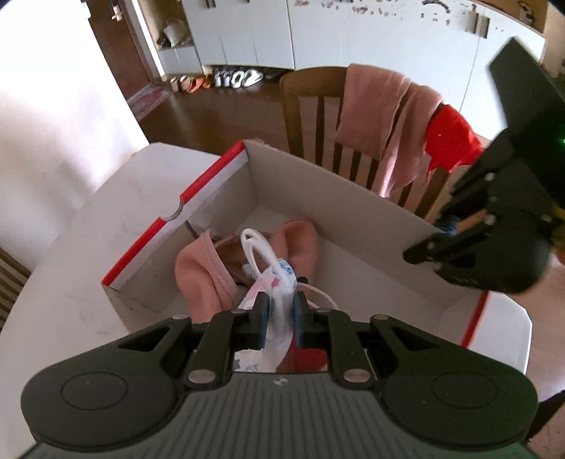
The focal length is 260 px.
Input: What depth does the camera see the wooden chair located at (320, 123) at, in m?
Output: Around 0.623 meters.
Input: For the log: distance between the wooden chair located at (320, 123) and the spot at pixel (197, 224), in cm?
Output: Around 48.4 centimeters.
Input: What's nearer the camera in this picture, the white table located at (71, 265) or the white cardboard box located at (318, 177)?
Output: The white cardboard box.
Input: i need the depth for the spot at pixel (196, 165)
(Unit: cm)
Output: Around 41.6 centimeters.
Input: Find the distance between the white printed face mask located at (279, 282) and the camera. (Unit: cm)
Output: Around 13.3 centimeters.
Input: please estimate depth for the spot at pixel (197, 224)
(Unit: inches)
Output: Around 10.6 inches.
